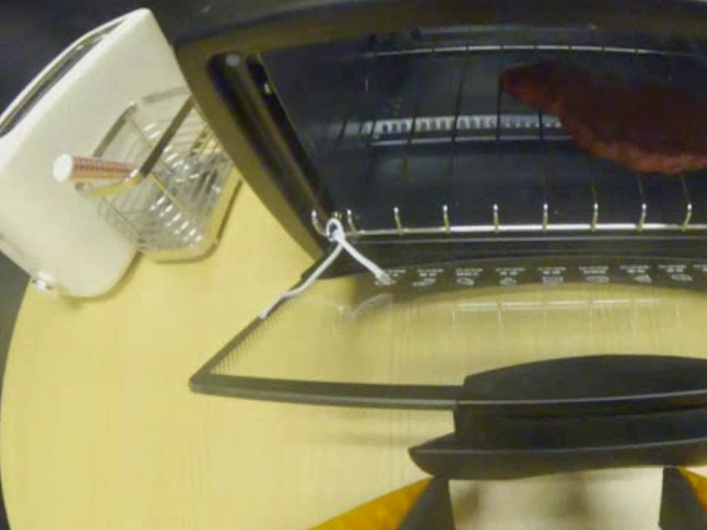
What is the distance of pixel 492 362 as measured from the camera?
233 mm

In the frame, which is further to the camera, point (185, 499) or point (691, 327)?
point (185, 499)

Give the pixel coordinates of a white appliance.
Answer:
(37, 167)

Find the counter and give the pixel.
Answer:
[101, 446]

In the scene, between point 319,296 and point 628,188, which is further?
point 319,296

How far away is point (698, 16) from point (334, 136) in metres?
0.19

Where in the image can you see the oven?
[573, 107]

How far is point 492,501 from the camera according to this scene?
0.640 feet

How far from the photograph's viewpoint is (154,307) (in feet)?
1.13

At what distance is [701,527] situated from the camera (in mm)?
78

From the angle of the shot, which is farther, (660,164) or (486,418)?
(660,164)

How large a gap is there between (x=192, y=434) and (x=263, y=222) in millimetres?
174

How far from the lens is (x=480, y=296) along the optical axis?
0.26 metres

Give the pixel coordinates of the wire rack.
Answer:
[483, 180]

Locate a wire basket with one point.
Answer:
[166,180]

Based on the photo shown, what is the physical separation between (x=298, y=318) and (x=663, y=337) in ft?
0.69

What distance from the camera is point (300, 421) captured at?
25.5cm

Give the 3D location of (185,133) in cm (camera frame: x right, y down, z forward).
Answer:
(-13.6, -10.7, 33.1)

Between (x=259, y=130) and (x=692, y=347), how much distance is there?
0.25 m

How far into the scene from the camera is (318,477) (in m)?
0.23

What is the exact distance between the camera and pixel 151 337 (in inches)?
12.97

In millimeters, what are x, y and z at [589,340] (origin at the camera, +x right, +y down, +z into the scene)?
(122, 46, 221)
